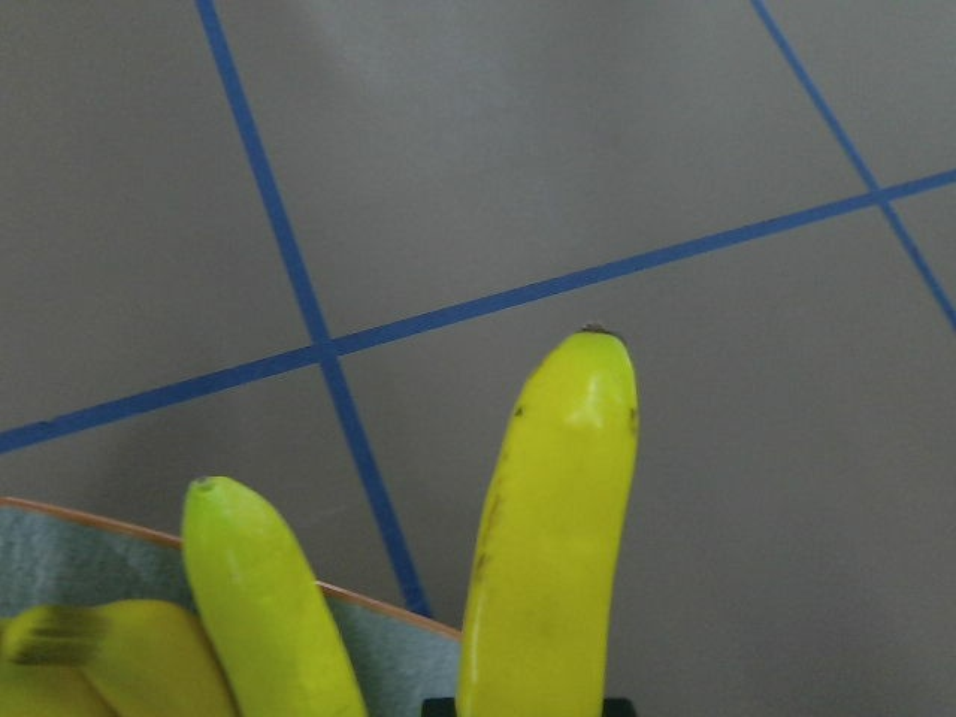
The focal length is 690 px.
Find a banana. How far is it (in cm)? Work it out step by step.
Location: (556, 501)
Opposite edges: (482, 514), (620, 533)
Apparent span = √((620 - 482)² + (533 - 514)²) = 139 px
Physical span ≈ 3.2 cm
Distance from the camera = focal length × physical span / apparent span = 690 × 3.2 / 139 = 15.9 cm
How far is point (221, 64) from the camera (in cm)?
41.3
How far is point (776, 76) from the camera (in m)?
0.51
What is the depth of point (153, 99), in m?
0.40
